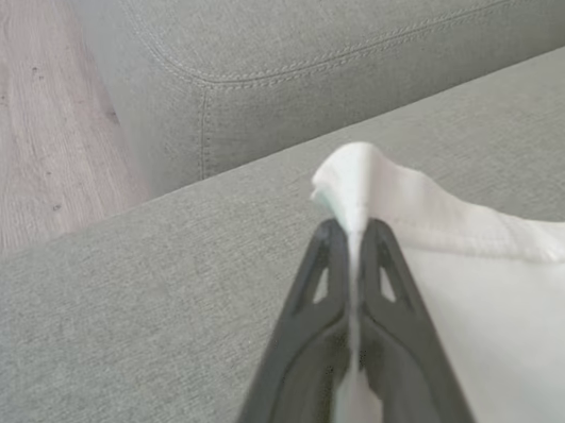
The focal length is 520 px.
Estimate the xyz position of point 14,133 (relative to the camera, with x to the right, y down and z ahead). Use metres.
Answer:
(-0.415, -0.123, 0.863)

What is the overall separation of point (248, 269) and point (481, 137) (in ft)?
0.47

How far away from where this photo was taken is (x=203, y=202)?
0.27m

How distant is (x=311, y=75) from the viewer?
1.259ft

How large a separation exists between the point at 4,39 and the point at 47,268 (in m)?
0.95

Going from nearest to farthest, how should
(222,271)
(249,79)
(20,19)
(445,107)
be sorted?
1. (222,271)
2. (445,107)
3. (249,79)
4. (20,19)

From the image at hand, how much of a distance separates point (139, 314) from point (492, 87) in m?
0.23

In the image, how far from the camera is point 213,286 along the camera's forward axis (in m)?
0.22

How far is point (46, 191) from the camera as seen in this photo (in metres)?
0.78

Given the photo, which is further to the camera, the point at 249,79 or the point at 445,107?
the point at 249,79

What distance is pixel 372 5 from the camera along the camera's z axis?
40.0 centimetres

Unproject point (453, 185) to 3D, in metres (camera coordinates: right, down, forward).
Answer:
(0.082, -0.013, 0.241)

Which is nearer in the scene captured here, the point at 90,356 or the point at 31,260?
the point at 90,356

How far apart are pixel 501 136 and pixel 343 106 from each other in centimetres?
15.6

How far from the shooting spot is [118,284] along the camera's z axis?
234 millimetres

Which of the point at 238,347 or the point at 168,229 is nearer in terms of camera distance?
the point at 238,347

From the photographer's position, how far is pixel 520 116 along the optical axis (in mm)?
274

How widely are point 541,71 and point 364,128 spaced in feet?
0.40

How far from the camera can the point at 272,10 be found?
0.40 metres

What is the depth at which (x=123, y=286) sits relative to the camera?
9.14 inches

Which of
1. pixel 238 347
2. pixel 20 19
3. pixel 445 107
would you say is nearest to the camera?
pixel 238 347

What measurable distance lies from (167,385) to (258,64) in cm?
25.3

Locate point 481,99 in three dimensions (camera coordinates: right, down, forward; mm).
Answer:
(118, -67, 295)
